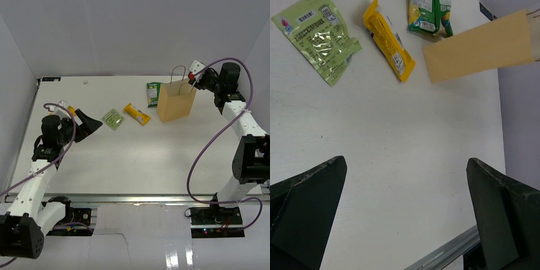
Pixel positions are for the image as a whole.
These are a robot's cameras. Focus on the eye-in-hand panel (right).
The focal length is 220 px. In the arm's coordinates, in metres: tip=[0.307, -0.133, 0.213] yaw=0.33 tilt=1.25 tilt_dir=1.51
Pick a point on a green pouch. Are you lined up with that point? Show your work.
Green pouch: at (430, 14)
Going straight down, the gripper lands at: (293, 169)
Offset right in the image: about 0.223 m
Offset up in the image: about 0.334 m
Image right, in the arm's axes = (cos(yaw), sin(yaw)) = (cos(0.33), sin(0.33)) = (0.946, 0.324)
Image up, in the arm's axes = (-sin(yaw), cos(yaw)) = (-0.324, 0.946)
Move = offset right * image right + offset up * image up = 0.223 * (0.946, 0.324) + 0.334 * (-0.324, 0.946) = (0.103, 0.388) m
Target = tip + move = (0.307, -0.133) + (0.103, 0.388) = (0.410, 0.255) m
Length of the move = sqrt(0.103^2 + 0.388^2) = 0.401 m
Lined up (within 0.02 m)? 0.401 >= 0.02, so no
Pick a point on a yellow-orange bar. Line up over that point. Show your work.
Yellow-orange bar: at (389, 42)
Going straight down, the gripper lands at: (293, 169)
Offset right in the image: about 0.121 m
Offset up in the image: about 0.221 m
Image right, in the arm's axes = (cos(yaw), sin(yaw)) = (cos(0.33), sin(0.33)) = (0.946, 0.324)
Image up, in the arm's axes = (-sin(yaw), cos(yaw)) = (-0.324, 0.946)
Move = offset right * image right + offset up * image up = 0.121 * (0.946, 0.324) + 0.221 * (-0.324, 0.946) = (0.043, 0.248) m
Target = tip + move = (0.307, -0.133) + (0.043, 0.248) = (0.350, 0.115) m
Length of the move = sqrt(0.043^2 + 0.248^2) = 0.252 m
Lined up already (within 0.02 m)? 0.252 >= 0.02, so no
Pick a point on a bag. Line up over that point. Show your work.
Bag: at (479, 48)
Going straight down, the gripper lands at: (293, 169)
Offset right in the image: about 0.249 m
Offset up in the image: about 0.228 m
Image right, in the arm's axes = (cos(yaw), sin(yaw)) = (cos(0.33), sin(0.33)) = (0.946, 0.324)
Image up, in the arm's axes = (-sin(yaw), cos(yaw)) = (-0.324, 0.946)
Move = offset right * image right + offset up * image up = 0.249 * (0.946, 0.324) + 0.228 * (-0.324, 0.946) = (0.162, 0.296) m
Target = tip + move = (0.307, -0.133) + (0.162, 0.296) = (0.469, 0.163) m
Length of the move = sqrt(0.162^2 + 0.296^2) = 0.337 m
Lined up already (within 0.02 m)? 0.337 >= 0.02, so no
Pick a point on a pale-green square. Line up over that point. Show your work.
Pale-green square: at (316, 36)
Going straight down, the gripper lands at: (293, 169)
Offset right in the image: about 0.005 m
Offset up in the image: about 0.182 m
Image right, in the arm's axes = (cos(yaw), sin(yaw)) = (cos(0.33), sin(0.33)) = (0.946, 0.324)
Image up, in the arm's axes = (-sin(yaw), cos(yaw)) = (-0.324, 0.946)
Move = offset right * image right + offset up * image up = 0.005 * (0.946, 0.324) + 0.182 * (-0.324, 0.946) = (-0.054, 0.174) m
Target = tip + move = (0.307, -0.133) + (-0.054, 0.174) = (0.253, 0.041) m
Length of the move = sqrt((-0.054)^2 + 0.174^2) = 0.182 m
Lined up already (within 0.02 m)? 0.182 >= 0.02, so no
